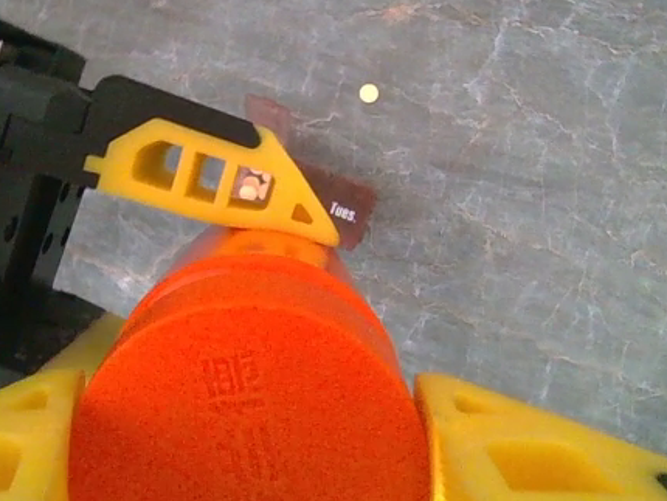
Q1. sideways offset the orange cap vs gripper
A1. The sideways correction needed to align the end effector with the orange cap is 0.002 m to the left.

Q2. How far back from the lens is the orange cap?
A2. The camera is separated from the orange cap by 0.075 m.

